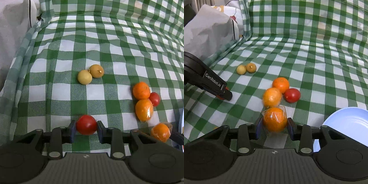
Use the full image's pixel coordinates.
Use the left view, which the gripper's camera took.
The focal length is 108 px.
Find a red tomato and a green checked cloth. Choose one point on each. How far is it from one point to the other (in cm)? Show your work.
Red tomato: at (86, 124), depth ≈ 13.9 cm
Green checked cloth: at (90, 43), depth ≈ 24.0 cm
Difference in the image plane ≈ 16.5 cm
Depth difference = 24.0 - 13.9 = 10.1 cm
Total distance = sqrt(difference in the image plane^2 + depth difference^2) = sqrt(16.5^2 + 10.1^2) = 19.3 cm
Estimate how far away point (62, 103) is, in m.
0.177
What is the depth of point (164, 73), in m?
0.240
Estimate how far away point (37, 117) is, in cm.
16.1
